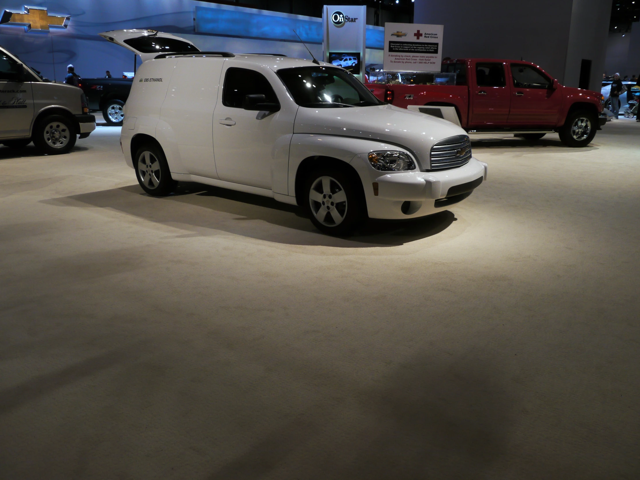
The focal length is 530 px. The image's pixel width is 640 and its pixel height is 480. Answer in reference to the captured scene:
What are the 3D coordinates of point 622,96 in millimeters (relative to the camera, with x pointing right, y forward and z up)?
(12961, 22516, 6125)

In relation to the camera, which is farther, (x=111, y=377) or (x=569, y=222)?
(x=569, y=222)

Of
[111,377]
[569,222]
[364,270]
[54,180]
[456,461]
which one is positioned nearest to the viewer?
[456,461]

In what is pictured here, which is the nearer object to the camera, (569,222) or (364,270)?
(364,270)

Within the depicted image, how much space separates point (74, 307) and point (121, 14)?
21637 mm

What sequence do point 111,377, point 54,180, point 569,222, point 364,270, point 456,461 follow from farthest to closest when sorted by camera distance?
point 54,180 > point 569,222 > point 364,270 > point 111,377 > point 456,461

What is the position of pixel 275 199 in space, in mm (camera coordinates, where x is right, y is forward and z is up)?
(-480, 5695, 439)

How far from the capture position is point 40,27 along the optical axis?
65.1 feet

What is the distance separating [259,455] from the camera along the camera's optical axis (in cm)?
225

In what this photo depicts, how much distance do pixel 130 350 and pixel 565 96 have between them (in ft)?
36.1

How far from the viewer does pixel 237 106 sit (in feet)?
19.1

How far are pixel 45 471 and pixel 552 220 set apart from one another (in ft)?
17.8

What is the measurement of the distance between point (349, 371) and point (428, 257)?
2.06 m

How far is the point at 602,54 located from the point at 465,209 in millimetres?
17817

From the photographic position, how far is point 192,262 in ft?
15.0

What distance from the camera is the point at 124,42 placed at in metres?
10.7

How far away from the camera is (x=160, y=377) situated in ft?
9.26

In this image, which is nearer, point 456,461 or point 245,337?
point 456,461

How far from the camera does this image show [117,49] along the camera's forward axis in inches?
854

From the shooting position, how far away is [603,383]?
9.06ft

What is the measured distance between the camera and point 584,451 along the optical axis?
2262 millimetres

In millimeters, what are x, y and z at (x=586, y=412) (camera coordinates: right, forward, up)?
(1274, 2518, -827)

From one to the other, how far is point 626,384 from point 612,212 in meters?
4.10
